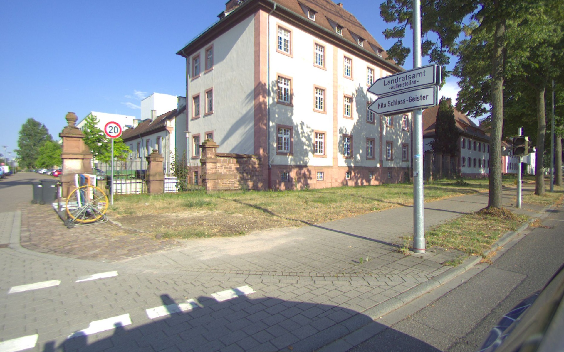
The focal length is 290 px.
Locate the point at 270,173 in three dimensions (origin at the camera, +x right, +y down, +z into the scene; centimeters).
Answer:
(-52, 5, 1865)

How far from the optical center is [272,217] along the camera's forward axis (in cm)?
901

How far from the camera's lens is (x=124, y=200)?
474 inches

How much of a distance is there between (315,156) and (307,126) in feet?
7.39

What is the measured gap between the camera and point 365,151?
26.7 metres

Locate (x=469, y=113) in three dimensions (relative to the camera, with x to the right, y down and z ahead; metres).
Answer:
(13.07, -3.89, 19.95)

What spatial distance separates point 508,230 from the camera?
749cm

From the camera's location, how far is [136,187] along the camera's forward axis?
45.4 feet

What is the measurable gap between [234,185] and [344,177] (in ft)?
36.0

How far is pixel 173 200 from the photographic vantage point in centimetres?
1169

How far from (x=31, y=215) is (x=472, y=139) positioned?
5762 centimetres

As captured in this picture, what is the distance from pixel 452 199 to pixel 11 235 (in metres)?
17.0

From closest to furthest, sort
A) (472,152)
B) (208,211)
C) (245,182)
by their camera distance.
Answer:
(208,211) < (245,182) < (472,152)

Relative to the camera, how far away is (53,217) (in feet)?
30.7

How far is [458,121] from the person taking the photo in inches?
1699

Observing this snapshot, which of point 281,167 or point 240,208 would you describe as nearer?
point 240,208

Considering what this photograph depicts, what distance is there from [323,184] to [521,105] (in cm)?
1739

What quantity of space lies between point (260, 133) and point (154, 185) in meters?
7.21

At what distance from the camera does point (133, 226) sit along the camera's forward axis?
7.71 m

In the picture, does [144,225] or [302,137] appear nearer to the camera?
[144,225]

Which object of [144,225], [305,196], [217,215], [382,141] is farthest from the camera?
[382,141]

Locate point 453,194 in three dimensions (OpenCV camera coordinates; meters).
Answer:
(10.27, 1.21, 17.10)

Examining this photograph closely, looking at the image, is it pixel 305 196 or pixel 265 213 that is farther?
pixel 305 196
